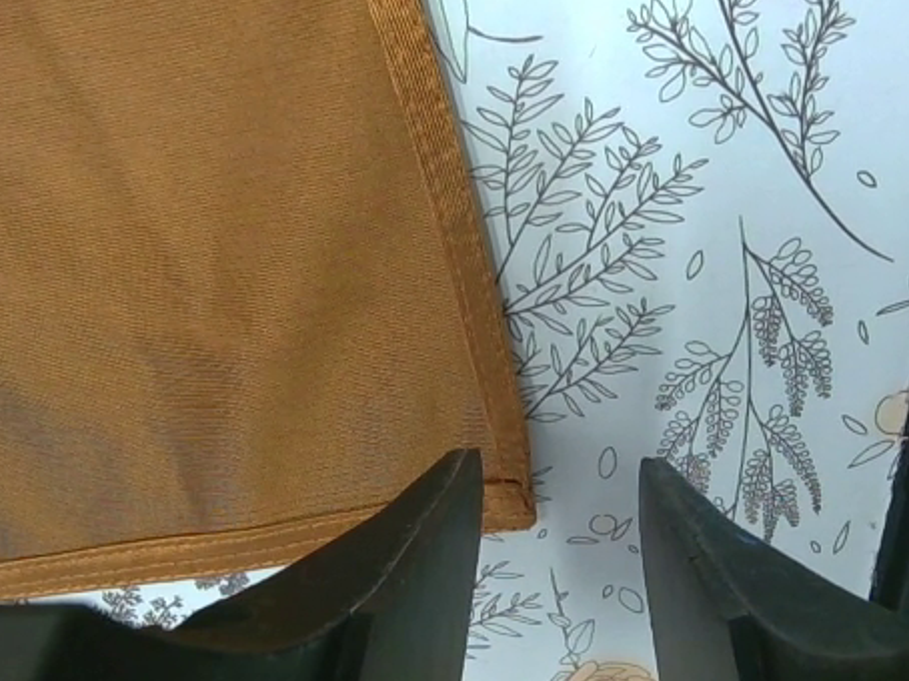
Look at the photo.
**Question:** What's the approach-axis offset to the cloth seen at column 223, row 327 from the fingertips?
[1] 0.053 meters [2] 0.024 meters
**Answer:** 2

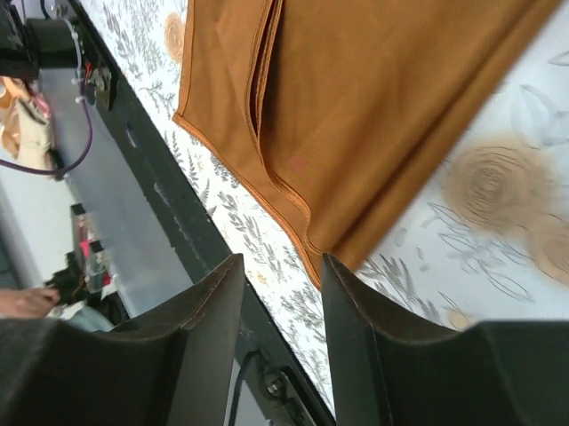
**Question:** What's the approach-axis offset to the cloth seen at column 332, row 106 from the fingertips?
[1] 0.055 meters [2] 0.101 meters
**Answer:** 2

